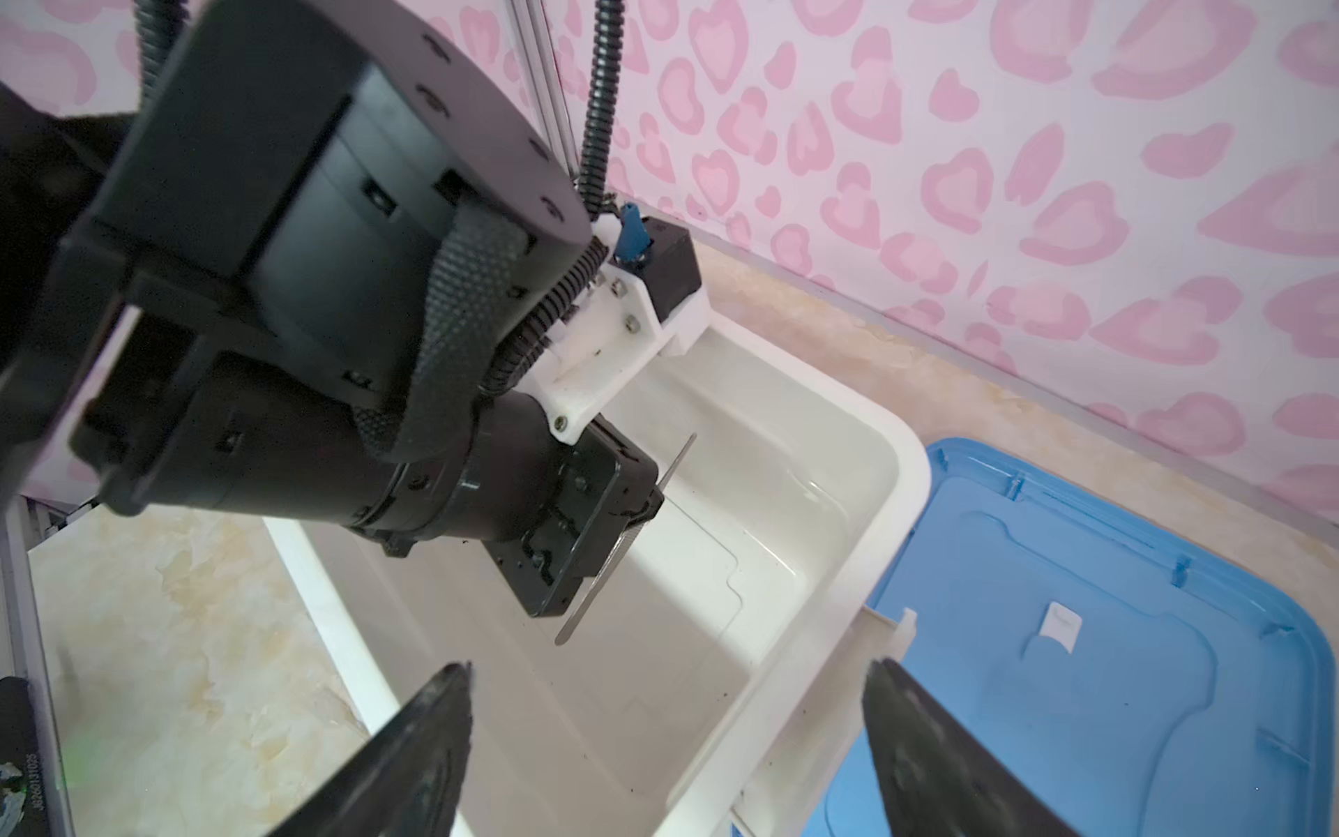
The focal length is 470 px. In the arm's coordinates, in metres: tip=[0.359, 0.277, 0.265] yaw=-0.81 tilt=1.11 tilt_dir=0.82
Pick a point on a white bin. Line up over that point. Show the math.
White bin: pixel (895, 463)
Spot straight below the gripper: (707, 758)
Error right in the picture: about 0.098 m
Error up in the picture: about 0.096 m
Picture right, in the arm's axes = (cos(yaw), sin(yaw)) = (cos(-0.81), sin(-0.81)) = (0.689, -0.724)
Picture up, in the arm's axes = (-sin(yaw), cos(yaw)) = (0.724, 0.689)
Move = error right * picture right + error up * picture up = 0.098 * (0.689, -0.724) + 0.096 * (0.724, 0.689) = (0.137, -0.005) m
Goal = tip + move = (0.359, 0.277) + (0.137, -0.005) = (0.496, 0.272) m
Distance to move = sqrt(0.137^2 + (-0.005)^2) = 0.137 m
Lined up to begin with (within 0.02 m)? 0.137 >= 0.02, so no
